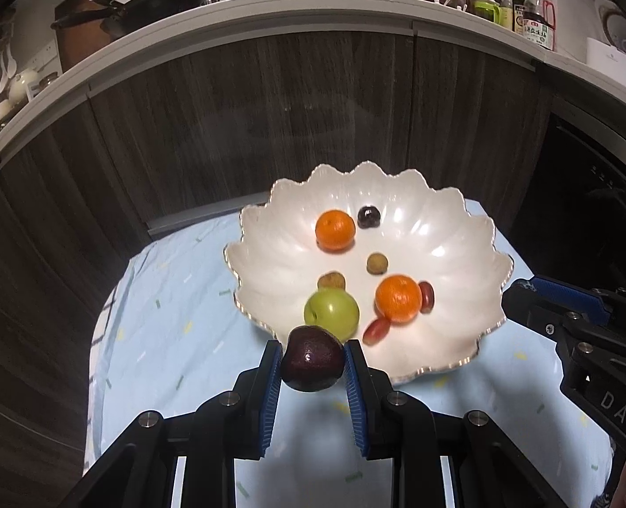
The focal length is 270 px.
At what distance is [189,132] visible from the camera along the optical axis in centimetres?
41.4

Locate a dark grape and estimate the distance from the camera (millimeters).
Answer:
[369,215], 338 millimeters

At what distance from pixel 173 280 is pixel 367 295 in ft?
0.785

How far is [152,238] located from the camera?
1.784 feet

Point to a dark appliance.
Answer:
[602, 208]

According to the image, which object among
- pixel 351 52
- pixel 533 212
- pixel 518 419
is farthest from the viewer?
pixel 533 212

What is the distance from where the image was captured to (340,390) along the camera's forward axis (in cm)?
21.3

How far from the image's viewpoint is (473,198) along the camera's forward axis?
635mm

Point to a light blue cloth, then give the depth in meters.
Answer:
[169,314], 0.278 meters

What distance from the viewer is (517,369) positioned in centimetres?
19.5

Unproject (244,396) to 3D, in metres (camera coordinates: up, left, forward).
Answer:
(-0.046, 0.023, 0.079)

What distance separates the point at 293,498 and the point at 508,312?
0.654 ft

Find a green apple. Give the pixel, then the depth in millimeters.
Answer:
(332, 312), 216 millimeters

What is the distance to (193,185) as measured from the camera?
1.605ft

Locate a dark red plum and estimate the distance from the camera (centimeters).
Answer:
(313, 364), 10.1 centimeters

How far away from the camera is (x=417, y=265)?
0.302 meters

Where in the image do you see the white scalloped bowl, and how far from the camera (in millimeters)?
[456,243], 292 millimeters

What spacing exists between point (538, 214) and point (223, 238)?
773mm

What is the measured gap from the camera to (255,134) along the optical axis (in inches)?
17.64

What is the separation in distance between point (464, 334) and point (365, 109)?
41.8 centimetres

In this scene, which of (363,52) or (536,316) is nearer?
(536,316)

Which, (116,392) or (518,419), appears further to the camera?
(116,392)

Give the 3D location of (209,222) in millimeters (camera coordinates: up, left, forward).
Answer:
(52, 160, 399)
